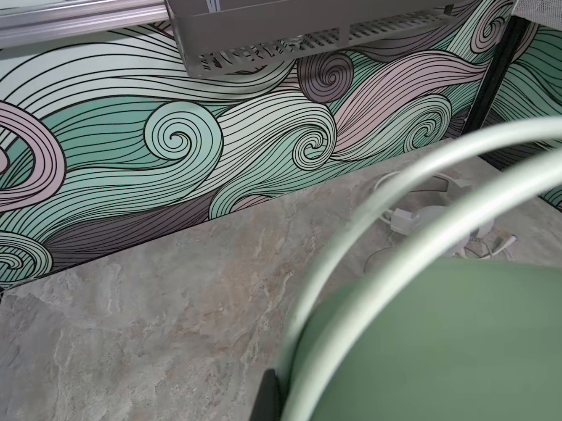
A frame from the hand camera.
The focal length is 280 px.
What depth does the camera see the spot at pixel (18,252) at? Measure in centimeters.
55.6 cm
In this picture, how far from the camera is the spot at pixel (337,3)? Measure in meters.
0.347 m
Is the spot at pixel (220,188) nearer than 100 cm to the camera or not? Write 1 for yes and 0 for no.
1
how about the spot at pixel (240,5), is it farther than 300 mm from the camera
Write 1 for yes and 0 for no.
1
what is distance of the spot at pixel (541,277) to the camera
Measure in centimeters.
7.5 cm
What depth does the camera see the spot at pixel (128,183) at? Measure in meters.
0.560 m
